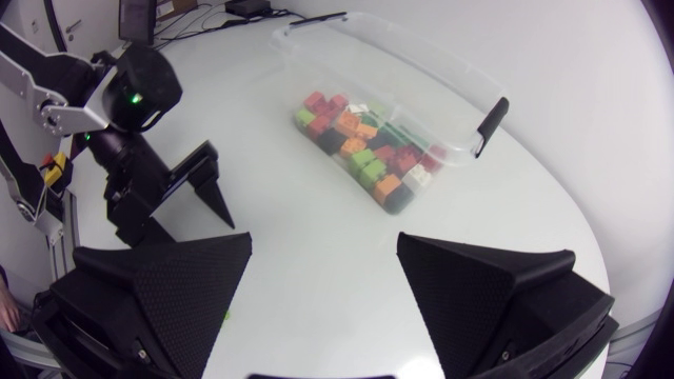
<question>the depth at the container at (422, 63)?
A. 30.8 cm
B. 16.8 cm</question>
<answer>A</answer>
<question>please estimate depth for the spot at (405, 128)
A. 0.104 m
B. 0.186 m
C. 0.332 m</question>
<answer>B</answer>
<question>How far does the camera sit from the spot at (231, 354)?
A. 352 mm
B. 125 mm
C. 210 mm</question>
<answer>C</answer>
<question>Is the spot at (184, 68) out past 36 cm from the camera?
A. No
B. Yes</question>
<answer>B</answer>
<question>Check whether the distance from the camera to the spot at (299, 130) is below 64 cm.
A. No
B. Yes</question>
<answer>B</answer>
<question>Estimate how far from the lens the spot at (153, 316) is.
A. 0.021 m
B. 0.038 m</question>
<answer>B</answer>
